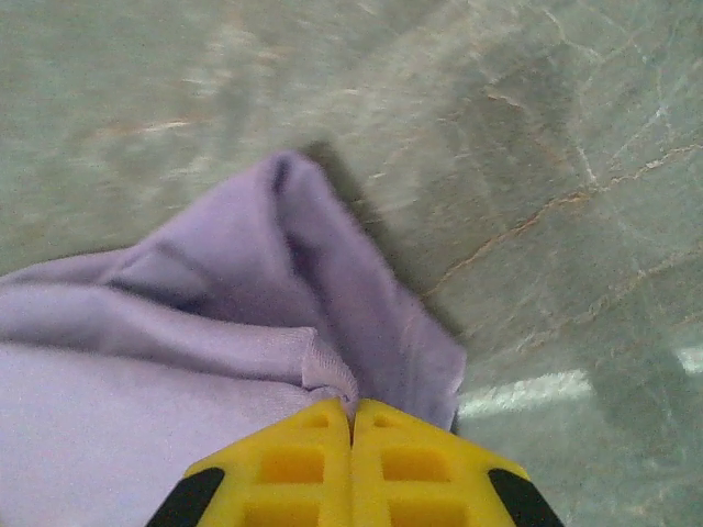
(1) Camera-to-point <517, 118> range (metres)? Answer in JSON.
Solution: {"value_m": 0.108}
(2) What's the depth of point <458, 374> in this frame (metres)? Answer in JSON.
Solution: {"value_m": 0.136}
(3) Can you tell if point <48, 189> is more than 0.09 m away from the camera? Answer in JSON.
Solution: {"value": true}
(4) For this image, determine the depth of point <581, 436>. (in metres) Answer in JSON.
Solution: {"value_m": 0.133}
